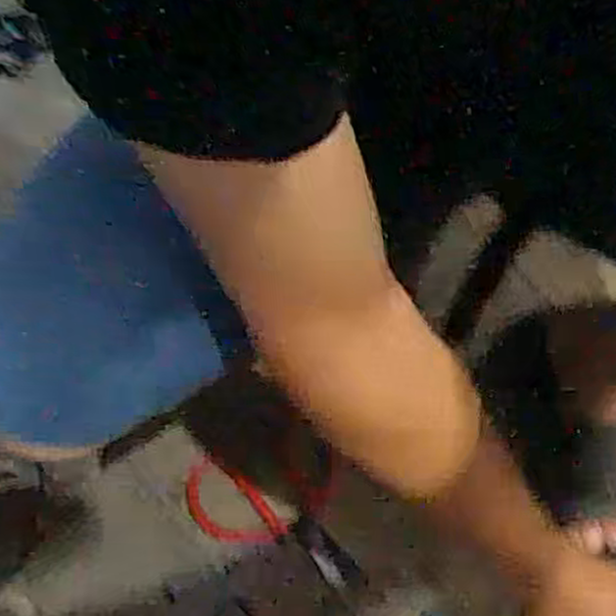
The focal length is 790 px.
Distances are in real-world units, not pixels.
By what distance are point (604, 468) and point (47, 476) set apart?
1.479 feet

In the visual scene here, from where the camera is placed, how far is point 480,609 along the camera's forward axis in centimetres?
60.6

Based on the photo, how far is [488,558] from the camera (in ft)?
2.037

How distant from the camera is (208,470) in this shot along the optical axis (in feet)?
2.215

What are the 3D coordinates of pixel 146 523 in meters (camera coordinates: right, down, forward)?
(-0.129, 0.180, 0.644)

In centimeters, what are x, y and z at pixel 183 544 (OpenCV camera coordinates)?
(-10.0, 19.8, 64.4)

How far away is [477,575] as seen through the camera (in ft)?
2.025

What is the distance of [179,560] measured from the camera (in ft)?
2.091

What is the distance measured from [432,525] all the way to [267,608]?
149 millimetres

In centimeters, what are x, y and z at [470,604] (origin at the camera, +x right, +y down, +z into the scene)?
(13.2, 24.4, 60.7)

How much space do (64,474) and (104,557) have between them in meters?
0.081

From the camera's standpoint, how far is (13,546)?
595 mm

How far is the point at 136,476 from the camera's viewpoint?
65.4cm

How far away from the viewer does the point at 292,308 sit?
35.5cm

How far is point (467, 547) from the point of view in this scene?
2.053 ft
